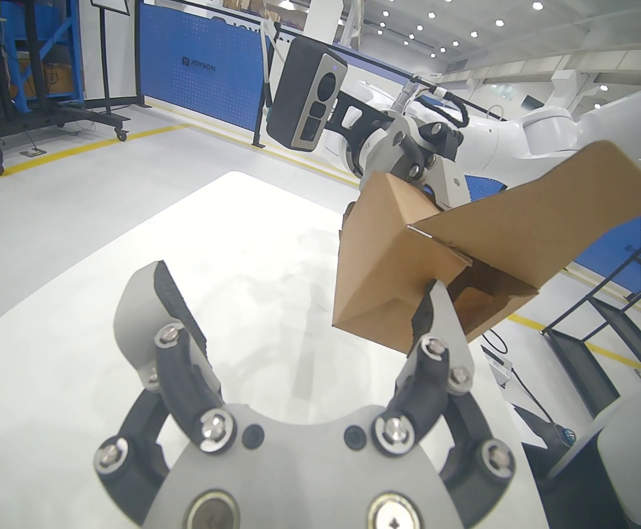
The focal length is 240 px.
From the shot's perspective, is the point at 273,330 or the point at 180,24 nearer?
the point at 273,330

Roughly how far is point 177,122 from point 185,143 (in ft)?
2.281

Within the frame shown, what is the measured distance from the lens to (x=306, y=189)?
2330 millimetres

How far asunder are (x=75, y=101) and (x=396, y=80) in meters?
3.102

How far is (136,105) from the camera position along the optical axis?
2.796 m

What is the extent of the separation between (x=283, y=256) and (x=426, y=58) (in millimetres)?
6841

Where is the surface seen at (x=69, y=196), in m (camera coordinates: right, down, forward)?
(-1.309, -0.399, 1.239)

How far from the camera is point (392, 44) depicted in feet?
15.794

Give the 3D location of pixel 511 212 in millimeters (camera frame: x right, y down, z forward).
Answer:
(73, -20, 82)

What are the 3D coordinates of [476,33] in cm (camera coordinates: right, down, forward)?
(332.7, -459.8, 421.7)

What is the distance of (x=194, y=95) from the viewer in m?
2.690

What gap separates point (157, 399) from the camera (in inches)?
2.89

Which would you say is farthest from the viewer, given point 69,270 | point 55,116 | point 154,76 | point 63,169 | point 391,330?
point 154,76

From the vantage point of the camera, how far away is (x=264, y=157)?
2681 mm

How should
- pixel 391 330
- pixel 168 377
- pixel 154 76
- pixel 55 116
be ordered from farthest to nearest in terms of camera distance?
pixel 154 76 → pixel 55 116 → pixel 391 330 → pixel 168 377

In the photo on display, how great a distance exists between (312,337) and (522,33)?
6.845m

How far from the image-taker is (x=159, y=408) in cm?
7.4

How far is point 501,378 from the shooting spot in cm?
115.3

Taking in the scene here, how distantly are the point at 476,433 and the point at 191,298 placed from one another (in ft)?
0.946

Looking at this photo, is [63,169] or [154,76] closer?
[63,169]

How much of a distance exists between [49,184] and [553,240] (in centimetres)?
201.8

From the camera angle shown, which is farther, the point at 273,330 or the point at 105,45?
the point at 105,45

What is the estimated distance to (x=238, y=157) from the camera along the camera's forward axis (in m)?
2.445
